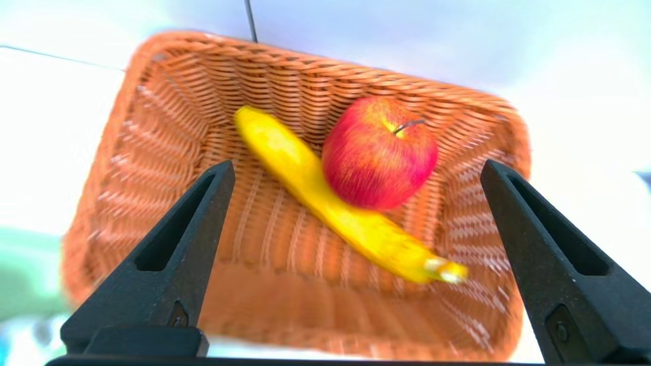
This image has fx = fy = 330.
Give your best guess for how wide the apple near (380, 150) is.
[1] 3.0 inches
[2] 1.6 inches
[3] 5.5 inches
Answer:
1
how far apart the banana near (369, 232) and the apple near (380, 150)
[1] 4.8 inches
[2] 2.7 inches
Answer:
2
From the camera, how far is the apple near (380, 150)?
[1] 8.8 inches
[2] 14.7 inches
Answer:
1
